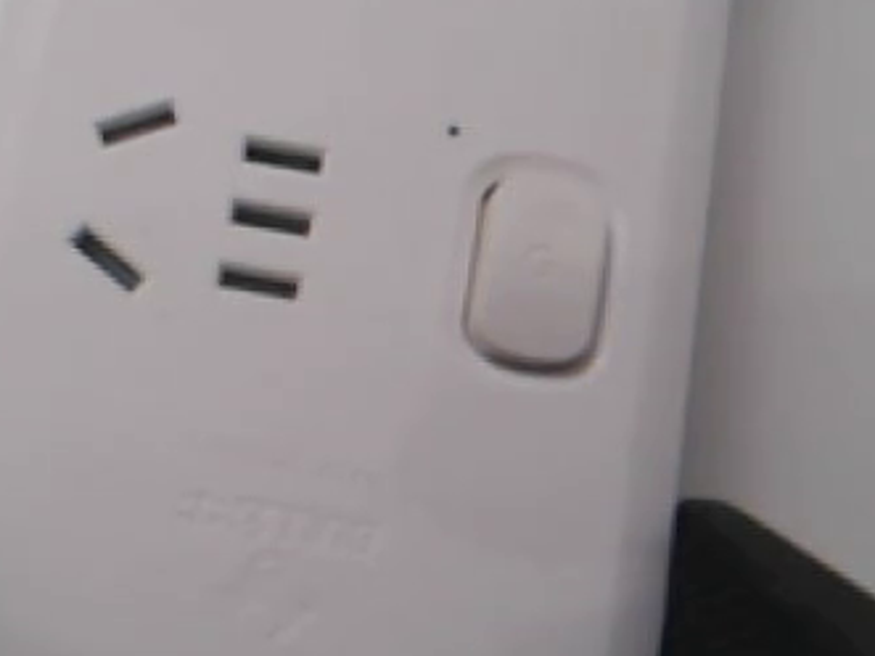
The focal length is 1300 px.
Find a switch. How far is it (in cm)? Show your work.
Location: (540, 263)
Opposite edges: (522, 368), (556, 167)
Apparent size = √((556 − 522)² + (368 − 167)²) = 204 px
Real size ≈ 1.9 cm
Depth = focal length × real size ÷ apparent size = 1300 × 1.9 ÷ 204 = 12.1 cm
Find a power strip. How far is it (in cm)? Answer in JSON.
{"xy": [315, 398], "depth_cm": 11.2}
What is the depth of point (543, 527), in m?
0.109
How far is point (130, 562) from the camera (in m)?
0.108
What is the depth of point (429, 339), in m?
0.114
